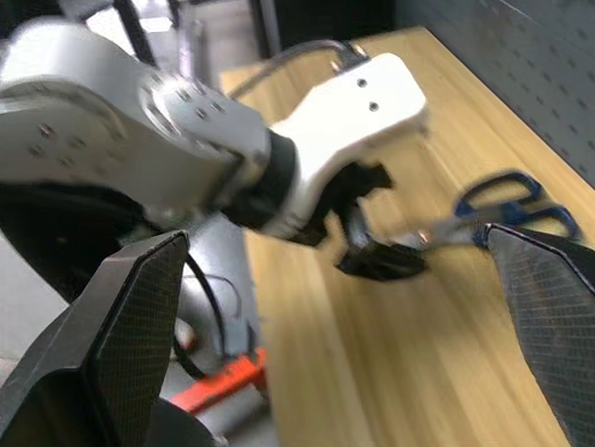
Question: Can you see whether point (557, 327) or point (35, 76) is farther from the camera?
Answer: point (35, 76)

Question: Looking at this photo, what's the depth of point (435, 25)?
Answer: ~57.1 centimetres

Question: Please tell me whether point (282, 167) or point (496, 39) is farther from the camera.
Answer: point (496, 39)

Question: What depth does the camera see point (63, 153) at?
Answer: ~18.8 centimetres

